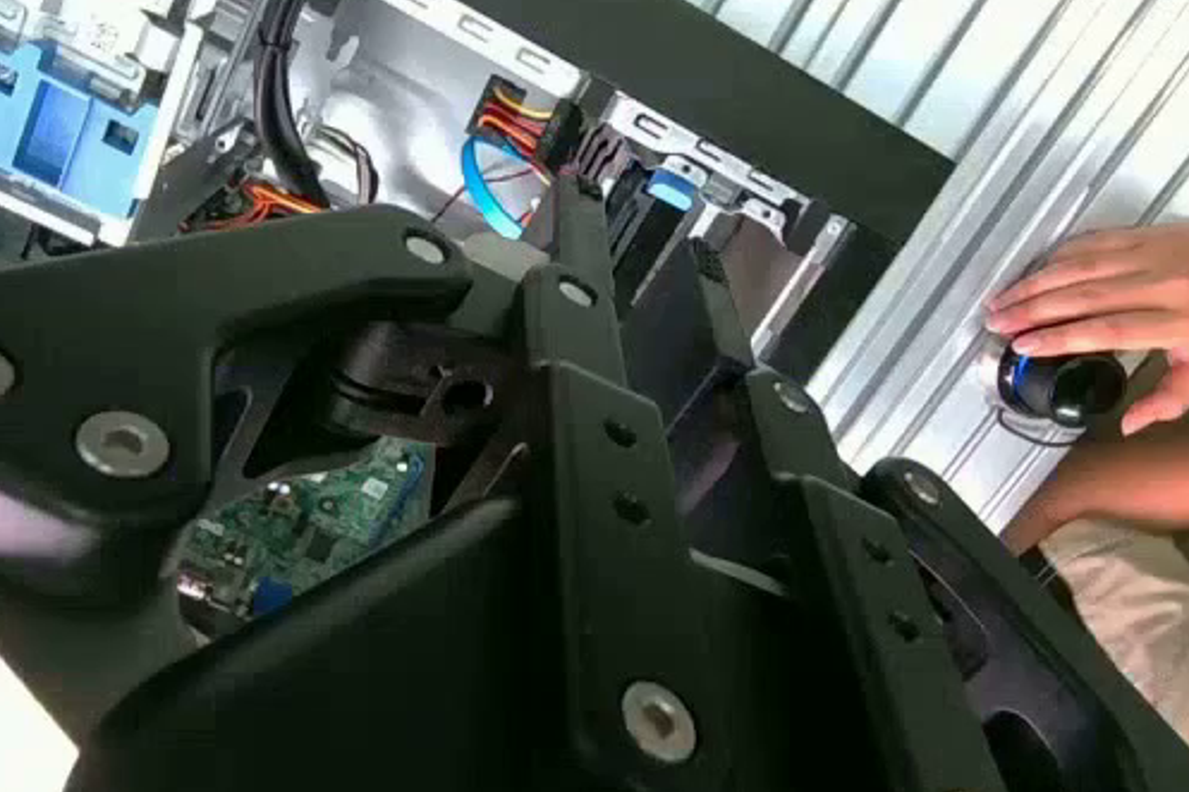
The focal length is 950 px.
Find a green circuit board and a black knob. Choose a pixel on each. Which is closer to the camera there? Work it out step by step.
Green circuit board: at (281, 541), depth ≈ 42.7 cm
Black knob: at (1068, 388), depth ≈ 37.0 cm
Compare the depths: 37.0 < 42.7
Answer: black knob
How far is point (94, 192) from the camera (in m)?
0.337
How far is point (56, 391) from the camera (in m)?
0.070
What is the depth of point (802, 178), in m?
0.327
